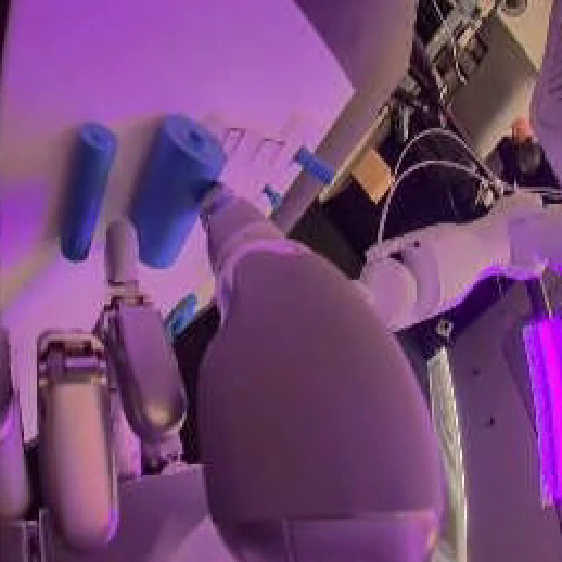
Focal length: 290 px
Query: I want to know how far the spot at (79, 146) is from the camera.
Result: 8 cm
Query: Depth of the thinner blue bar seen at (87, 185) from the viewer?
Result: 8 cm
Query: What's the straight distance from the thinner blue bar seen at (87, 185) over to the spot at (400, 16)?
Result: 40 cm
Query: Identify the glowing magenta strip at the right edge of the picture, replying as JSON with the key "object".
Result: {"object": "light"}
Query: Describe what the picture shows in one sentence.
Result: Under purple lighting, a robotic hand reaches toward blue cylindrical objects on a pale table, with another robot arm and some cables nearby.
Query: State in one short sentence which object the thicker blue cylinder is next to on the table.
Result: The thicker blue cylinder is next to a thinner blue cylinder.
